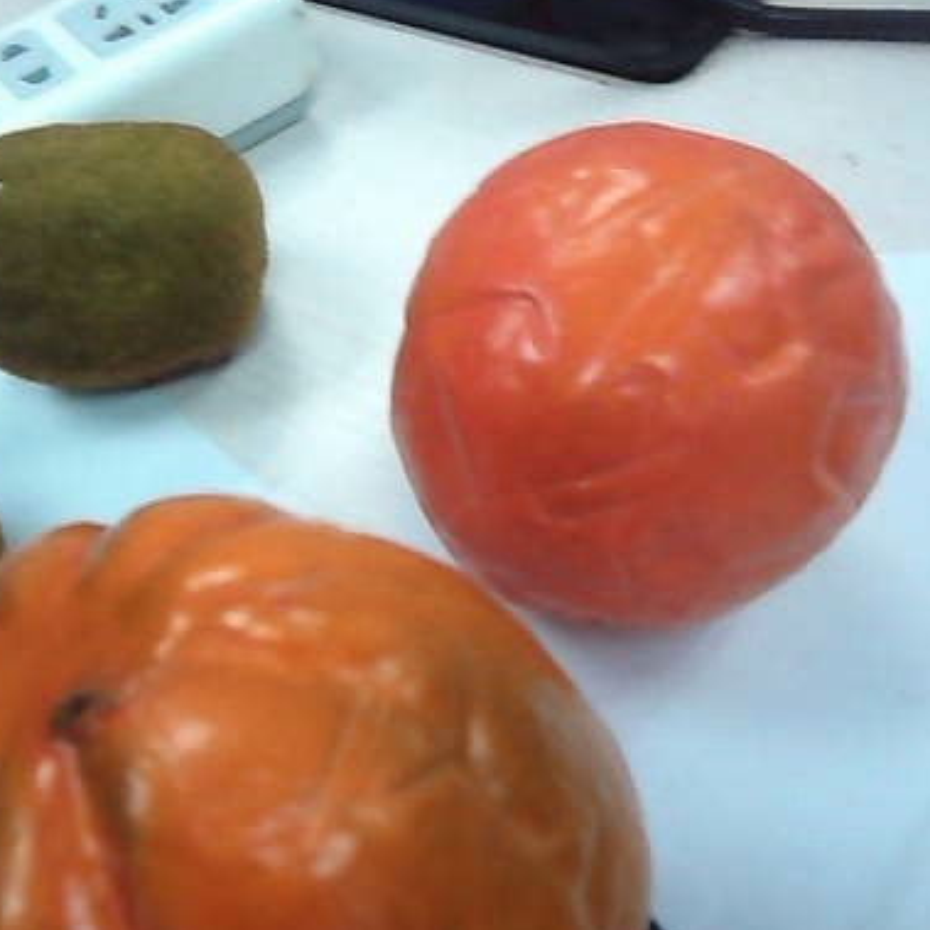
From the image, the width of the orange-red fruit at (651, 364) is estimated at 2.7 inches.
